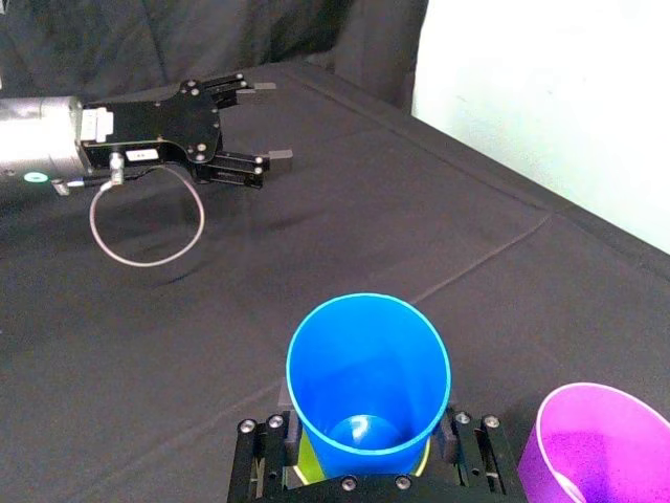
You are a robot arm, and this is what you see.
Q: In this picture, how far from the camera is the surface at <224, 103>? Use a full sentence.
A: The surface at <224, 103> has a depth from the camera of 34.9 cm.
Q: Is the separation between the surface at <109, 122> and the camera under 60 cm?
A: yes
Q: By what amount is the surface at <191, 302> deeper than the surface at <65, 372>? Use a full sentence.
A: Taking the surface at <65, 372> as the reference, the surface at <191, 302> is farther away by 4.8 cm.
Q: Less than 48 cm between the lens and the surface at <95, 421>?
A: yes
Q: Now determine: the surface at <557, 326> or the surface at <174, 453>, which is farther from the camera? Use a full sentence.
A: Between the surface at <557, 326> and the surface at <174, 453>, the object deeper in the scene is the surface at <557, 326>.
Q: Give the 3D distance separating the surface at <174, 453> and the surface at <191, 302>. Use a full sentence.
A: A string stretched from the surface at <174, 453> to the surface at <191, 302> would measure 12.5 cm.
